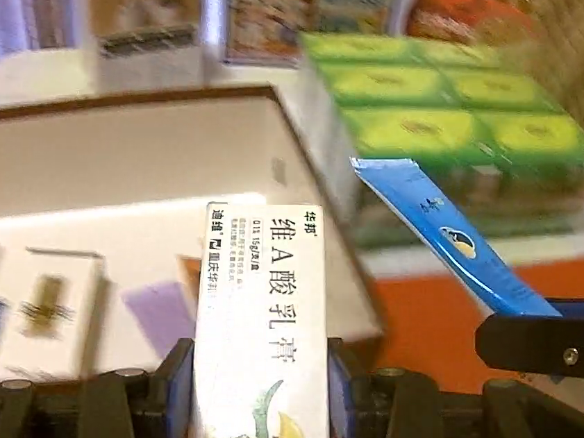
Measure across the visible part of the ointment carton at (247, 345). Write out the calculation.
Real size ≈ 3.7 cm
Opposite edges: (194, 345), (327, 347)
Apparent size = √((327 - 194)² + (347 - 345)²) = 133 px
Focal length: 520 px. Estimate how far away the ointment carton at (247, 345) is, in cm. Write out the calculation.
Distance from the camera = focal length × real size / apparent size = 520 × 3.7 / 133 = 14.5 cm
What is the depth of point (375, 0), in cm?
61.8
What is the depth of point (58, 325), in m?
0.32
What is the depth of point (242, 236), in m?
0.16
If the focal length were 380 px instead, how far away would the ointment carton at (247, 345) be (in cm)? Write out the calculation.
Distance from the camera = focal length × real size / apparent size = 380 × 3.7 / 133 = 10.6 cm
